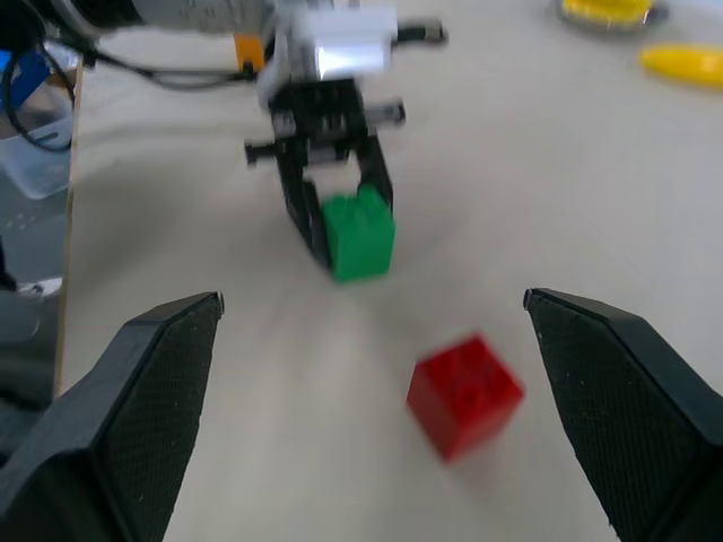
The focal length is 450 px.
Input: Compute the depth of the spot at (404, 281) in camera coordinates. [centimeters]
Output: 25.8 cm.
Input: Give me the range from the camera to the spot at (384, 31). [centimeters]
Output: 19.5 cm.
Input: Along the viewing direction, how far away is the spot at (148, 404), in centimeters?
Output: 6.5 cm.
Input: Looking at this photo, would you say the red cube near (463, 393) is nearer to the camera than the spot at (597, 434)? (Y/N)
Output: N.
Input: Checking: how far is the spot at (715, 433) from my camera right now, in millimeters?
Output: 56 mm.
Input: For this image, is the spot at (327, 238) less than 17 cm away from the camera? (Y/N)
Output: N.
